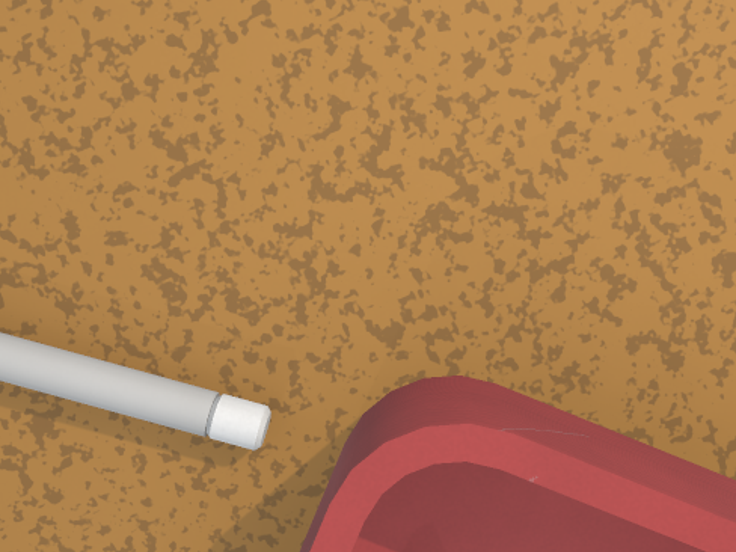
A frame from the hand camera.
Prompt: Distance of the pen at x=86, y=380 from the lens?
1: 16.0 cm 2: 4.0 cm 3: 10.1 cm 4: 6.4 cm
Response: 1

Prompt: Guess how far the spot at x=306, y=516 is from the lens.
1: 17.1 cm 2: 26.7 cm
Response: 1

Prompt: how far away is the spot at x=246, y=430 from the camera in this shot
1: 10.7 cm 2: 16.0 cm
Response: 2

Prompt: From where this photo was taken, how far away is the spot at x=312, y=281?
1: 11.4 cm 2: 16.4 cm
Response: 2

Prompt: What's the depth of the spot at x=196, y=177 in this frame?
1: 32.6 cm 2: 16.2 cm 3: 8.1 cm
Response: 2

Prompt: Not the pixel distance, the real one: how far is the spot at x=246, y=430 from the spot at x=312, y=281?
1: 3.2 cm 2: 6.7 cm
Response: 1

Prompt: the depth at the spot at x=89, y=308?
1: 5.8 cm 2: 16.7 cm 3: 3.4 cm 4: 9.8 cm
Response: 2

